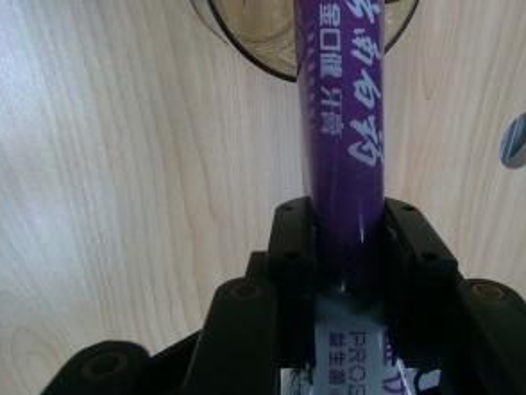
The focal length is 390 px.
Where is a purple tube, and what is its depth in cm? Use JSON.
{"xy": [339, 24], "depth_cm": 7.8}
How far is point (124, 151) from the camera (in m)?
0.22
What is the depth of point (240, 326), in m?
0.06
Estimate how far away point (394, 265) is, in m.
0.09
